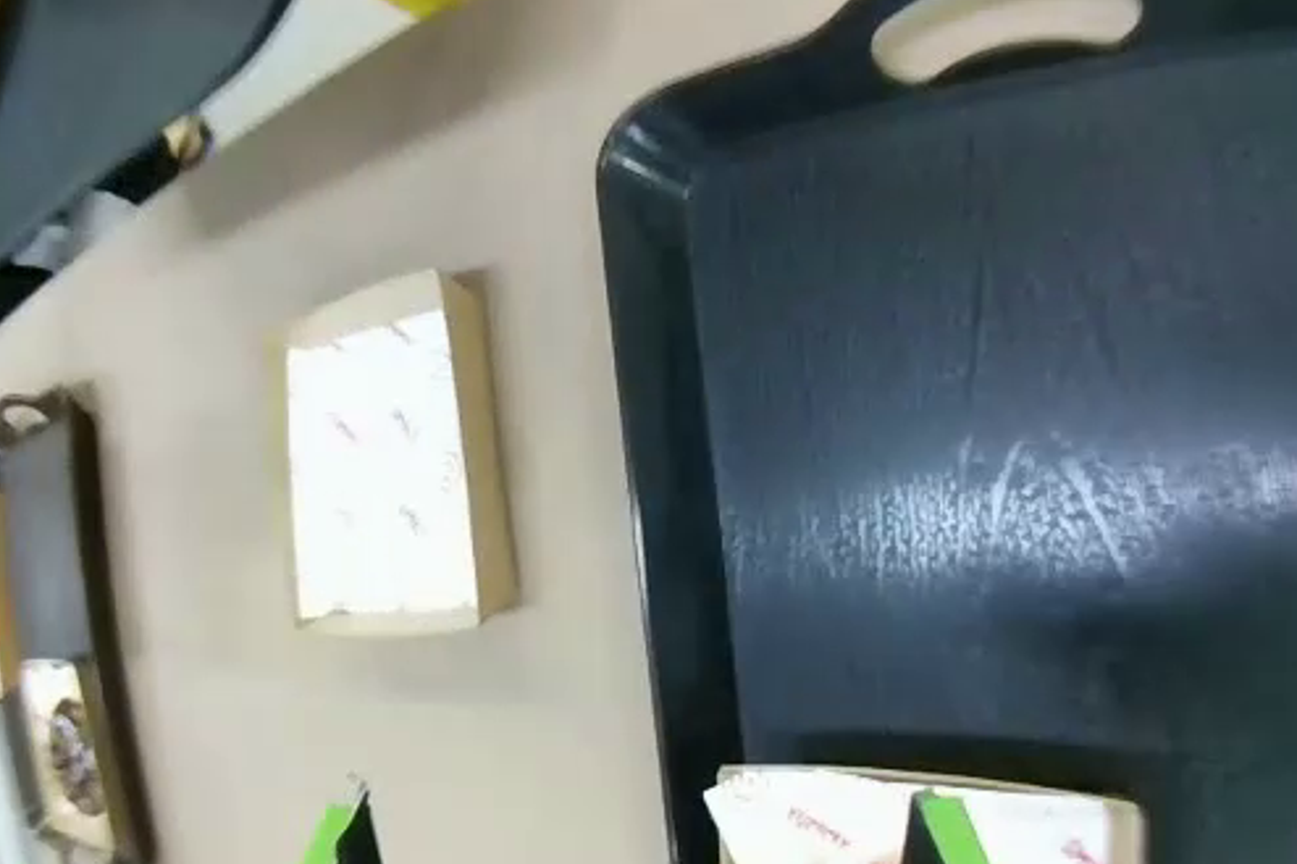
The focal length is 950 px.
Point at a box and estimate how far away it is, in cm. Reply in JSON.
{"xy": [400, 542], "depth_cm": 41.2}
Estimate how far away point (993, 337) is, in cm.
26.2
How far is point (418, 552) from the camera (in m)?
0.41
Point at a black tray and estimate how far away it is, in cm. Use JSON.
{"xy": [1035, 366], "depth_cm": 25.6}
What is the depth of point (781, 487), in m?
0.31
